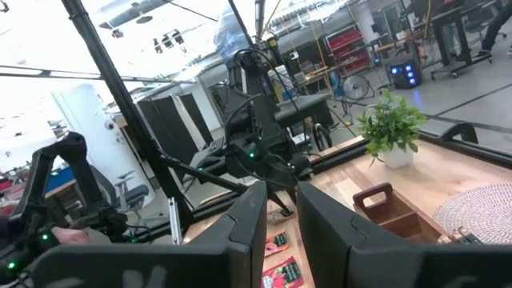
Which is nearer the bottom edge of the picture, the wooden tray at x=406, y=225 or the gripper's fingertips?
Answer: the wooden tray at x=406, y=225
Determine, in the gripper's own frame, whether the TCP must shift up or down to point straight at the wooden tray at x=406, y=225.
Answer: down
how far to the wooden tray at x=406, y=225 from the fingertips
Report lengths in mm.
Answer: approx 368 mm
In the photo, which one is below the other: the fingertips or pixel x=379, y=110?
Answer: the fingertips
